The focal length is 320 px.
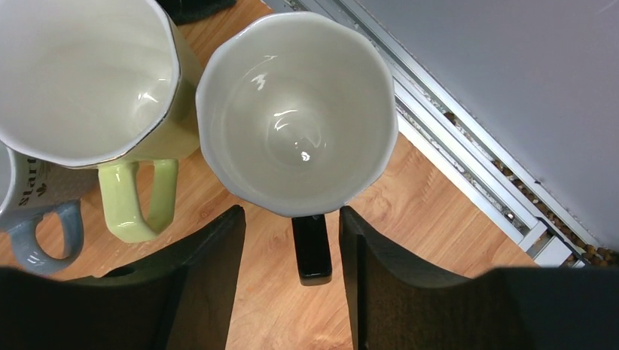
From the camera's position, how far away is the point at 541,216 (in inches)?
11.13

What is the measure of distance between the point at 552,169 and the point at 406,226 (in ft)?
0.47

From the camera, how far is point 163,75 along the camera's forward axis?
22.7 centimetres

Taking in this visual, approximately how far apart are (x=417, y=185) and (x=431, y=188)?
0.036 feet

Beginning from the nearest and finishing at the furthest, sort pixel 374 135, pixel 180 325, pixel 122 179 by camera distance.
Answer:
1. pixel 180 325
2. pixel 374 135
3. pixel 122 179

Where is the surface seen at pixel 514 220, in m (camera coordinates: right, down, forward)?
(0.177, 0.039, 0.281)

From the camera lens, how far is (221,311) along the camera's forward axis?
0.11m

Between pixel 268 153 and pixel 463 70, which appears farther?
pixel 463 70

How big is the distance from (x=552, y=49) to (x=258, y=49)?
17.4cm

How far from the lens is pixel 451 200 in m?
0.25

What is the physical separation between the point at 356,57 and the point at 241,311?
0.20m

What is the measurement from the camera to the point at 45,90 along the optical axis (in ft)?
0.49

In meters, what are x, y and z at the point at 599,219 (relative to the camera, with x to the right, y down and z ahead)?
(0.253, 0.039, 0.285)

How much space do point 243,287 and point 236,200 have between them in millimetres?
64

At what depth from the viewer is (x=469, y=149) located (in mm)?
292

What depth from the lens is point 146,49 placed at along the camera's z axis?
0.647 ft

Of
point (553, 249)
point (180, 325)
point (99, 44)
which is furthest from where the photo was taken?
point (553, 249)

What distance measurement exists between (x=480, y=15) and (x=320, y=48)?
0.14 meters

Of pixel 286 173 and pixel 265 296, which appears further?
pixel 265 296

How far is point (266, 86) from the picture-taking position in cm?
12.7

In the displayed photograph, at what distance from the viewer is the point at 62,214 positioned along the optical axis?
0.681 feet

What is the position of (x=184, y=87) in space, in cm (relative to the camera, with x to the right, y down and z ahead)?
(-5.2, -3.7, 13.4)

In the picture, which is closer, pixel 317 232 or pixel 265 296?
pixel 317 232
